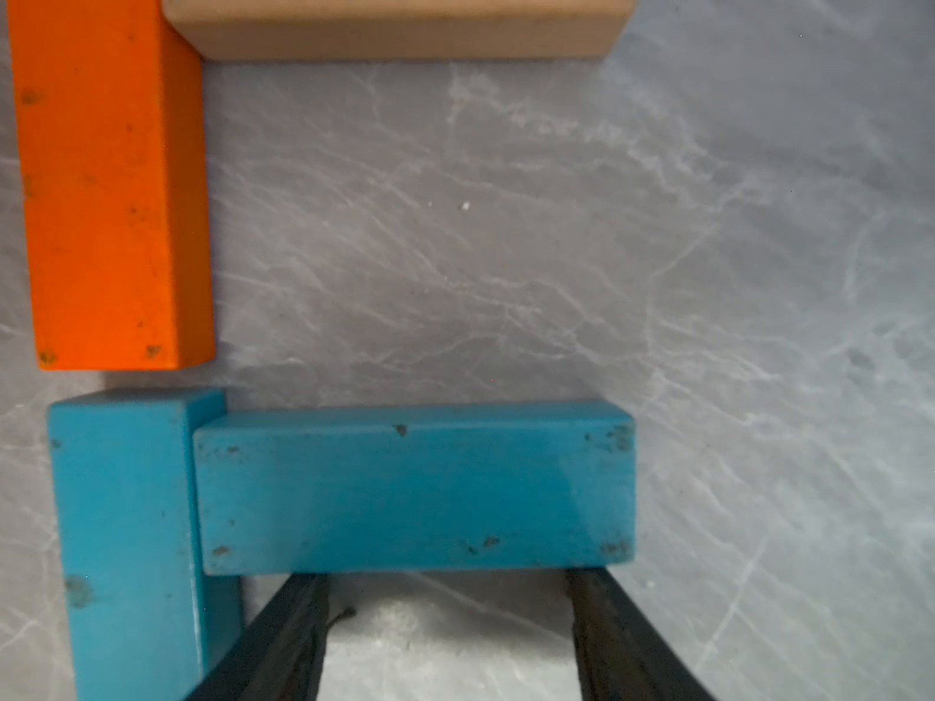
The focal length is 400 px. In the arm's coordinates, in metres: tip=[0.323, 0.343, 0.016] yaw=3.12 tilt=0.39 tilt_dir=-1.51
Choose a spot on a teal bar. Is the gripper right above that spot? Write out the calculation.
Teal bar: pixel (415, 485)
Going straight down, the gripper lands at: (453, 566)
Gap right in the image ≈ -0.008 m
Gap up in the image ≈ 0.026 m
Image right, in the arm's axes = (cos(yaw), sin(yaw)) = (cos(3.12), sin(3.12)) = (-1.000, 0.022)
Image up, in the arm's axes = (-sin(yaw), cos(yaw)) = (-0.022, -1.000)
Move = gap right * image right + gap up * image up = -0.008 * (-1.000, 0.022) + 0.026 * (-0.022, -1.000) = (0.007, -0.026) m
Target = tip + move = (0.323, 0.343) + (0.007, -0.026) = (0.330, 0.317) m
Length of the move = sqrt(0.007^2 + (-0.026)^2) = 0.027 m
Lined up (within 0.02 m)? 0.027 >= 0.02, so no
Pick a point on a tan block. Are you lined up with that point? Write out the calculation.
Tan block: pixel (394, 26)
Going straight down, the gripper lands at: (453, 566)
Gap right in the image ≈ -0.011 m
Gap up in the image ≈ 0.110 m
Image right, in the arm's axes = (cos(yaw), sin(yaw)) = (cos(3.12), sin(3.12)) = (-1.000, 0.022)
Image up, in the arm's axes = (-sin(yaw), cos(yaw)) = (-0.022, -1.000)
Move = gap right * image right + gap up * image up = -0.011 * (-1.000, 0.022) + 0.110 * (-0.022, -1.000) = (0.009, -0.110) m
Target = tip + move = (0.323, 0.343) + (0.009, -0.110) = (0.332, 0.233) m
Length of the move = sqrt(0.009^2 + (-0.110)^2) = 0.110 m
Lined up (within 0.02 m)? 0.110 >= 0.02, so no
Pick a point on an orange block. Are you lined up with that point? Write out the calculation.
Orange block: pixel (110, 185)
Going straight down, the gripper lands at: (453, 566)
Gap right in the image ≈ -0.067 m
Gap up in the image ≈ 0.081 m
Image right, in the arm's axes = (cos(yaw), sin(yaw)) = (cos(3.12), sin(3.12)) = (-1.000, 0.022)
Image up, in the arm's axes = (-sin(yaw), cos(yaw)) = (-0.022, -1.000)
Move = gap right * image right + gap up * image up = -0.067 * (-1.000, 0.022) + 0.081 * (-0.022, -1.000) = (0.065, -0.082) m
Target = tip + move = (0.323, 0.343) + (0.065, -0.082) = (0.388, 0.261) m
Length of the move = sqrt(0.065^2 + (-0.082)^2) = 0.105 m
Lined up (within 0.02 m)? 0.105 >= 0.02, so no
